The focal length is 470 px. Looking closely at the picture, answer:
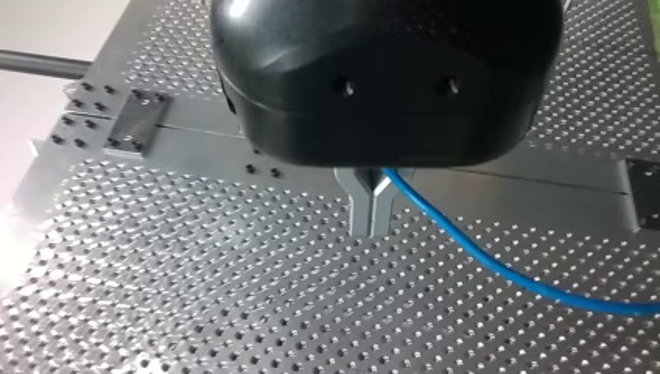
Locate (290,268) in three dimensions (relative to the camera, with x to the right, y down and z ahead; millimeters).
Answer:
(-47, 70, 497)

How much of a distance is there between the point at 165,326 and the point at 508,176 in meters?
0.415

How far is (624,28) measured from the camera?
0.716 m

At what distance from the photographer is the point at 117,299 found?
47.5 cm

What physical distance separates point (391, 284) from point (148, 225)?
27.1cm

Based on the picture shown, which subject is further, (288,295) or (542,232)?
(542,232)

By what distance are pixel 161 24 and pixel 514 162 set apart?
20.90 inches

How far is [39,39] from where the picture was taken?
69.4 centimetres

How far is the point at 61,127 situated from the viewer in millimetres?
588

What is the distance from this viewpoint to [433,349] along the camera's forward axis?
0.456 meters

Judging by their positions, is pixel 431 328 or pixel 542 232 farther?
pixel 542 232

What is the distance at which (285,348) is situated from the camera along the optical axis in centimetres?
45.3

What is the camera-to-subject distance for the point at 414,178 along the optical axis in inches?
22.22

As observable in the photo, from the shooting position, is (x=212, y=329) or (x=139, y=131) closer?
(x=212, y=329)

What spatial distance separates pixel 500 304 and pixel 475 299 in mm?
25

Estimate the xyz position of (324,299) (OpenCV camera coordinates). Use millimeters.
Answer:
(-11, 100, 480)

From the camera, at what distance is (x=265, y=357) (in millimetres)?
448
